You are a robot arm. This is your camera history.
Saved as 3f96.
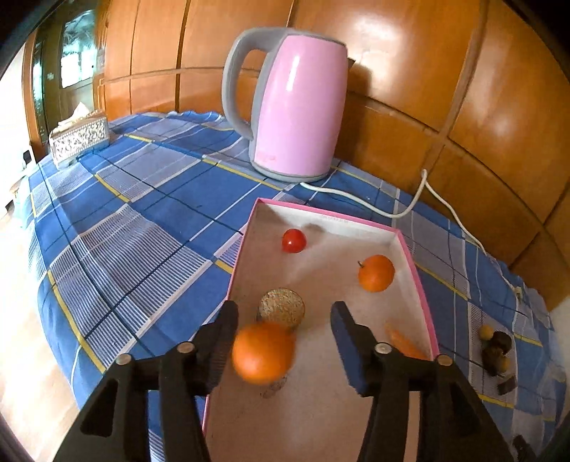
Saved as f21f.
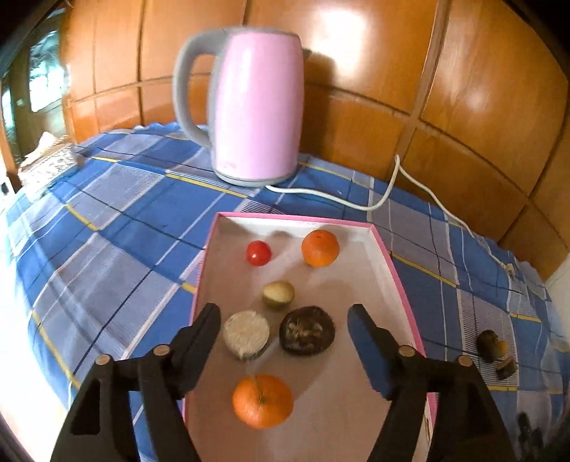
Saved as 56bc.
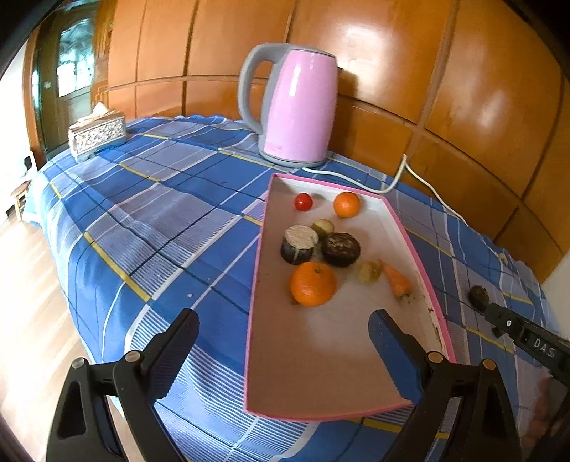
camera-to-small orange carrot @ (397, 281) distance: 21.8 centimeters
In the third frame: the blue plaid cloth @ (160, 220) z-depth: 24.6 centimeters
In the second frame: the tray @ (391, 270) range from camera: 21.1 centimeters
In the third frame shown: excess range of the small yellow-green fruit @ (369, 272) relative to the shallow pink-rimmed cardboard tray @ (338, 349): 4.1 centimeters
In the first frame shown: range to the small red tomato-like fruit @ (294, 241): 22.3 centimeters
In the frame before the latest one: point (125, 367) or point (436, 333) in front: point (125, 367)
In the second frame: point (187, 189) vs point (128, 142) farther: point (128, 142)
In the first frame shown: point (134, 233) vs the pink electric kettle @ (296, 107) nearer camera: point (134, 233)
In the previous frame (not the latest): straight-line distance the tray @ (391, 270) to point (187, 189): 30.2 centimeters
